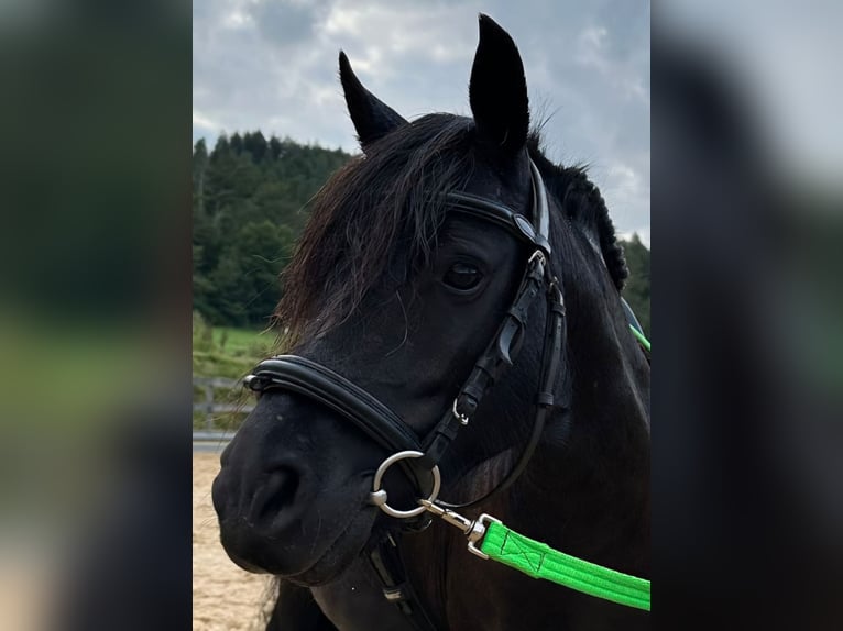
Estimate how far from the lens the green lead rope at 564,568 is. 82.5 centimetres
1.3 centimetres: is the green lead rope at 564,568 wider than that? yes
